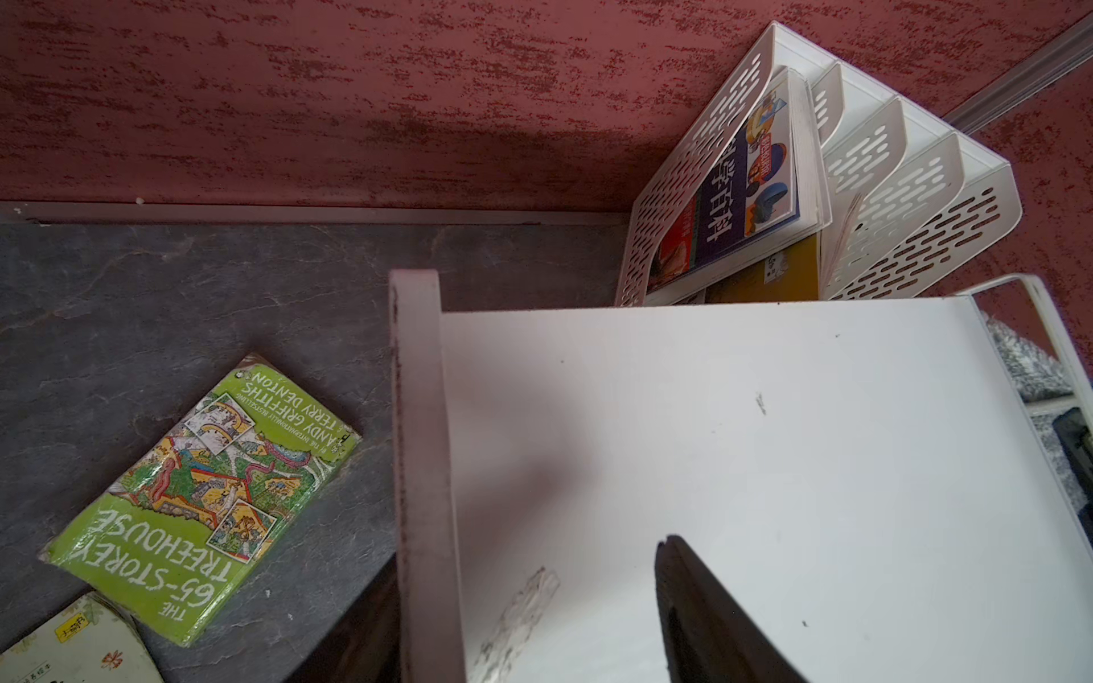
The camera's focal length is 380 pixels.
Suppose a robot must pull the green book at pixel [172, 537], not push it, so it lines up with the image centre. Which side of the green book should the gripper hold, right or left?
right
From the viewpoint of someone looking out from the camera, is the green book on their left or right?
left
